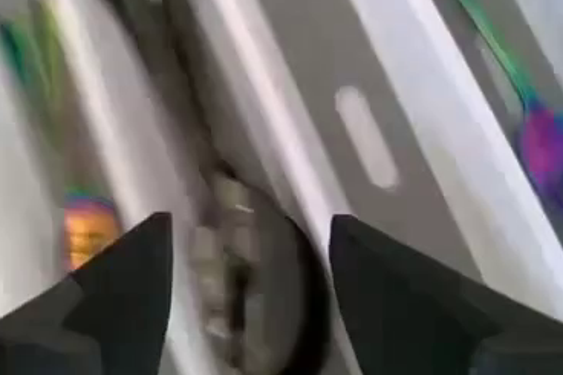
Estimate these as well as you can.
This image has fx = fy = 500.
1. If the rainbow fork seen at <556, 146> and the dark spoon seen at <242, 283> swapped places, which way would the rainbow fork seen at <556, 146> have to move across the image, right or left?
left
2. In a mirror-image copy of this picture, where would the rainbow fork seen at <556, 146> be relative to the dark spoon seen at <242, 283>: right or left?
left
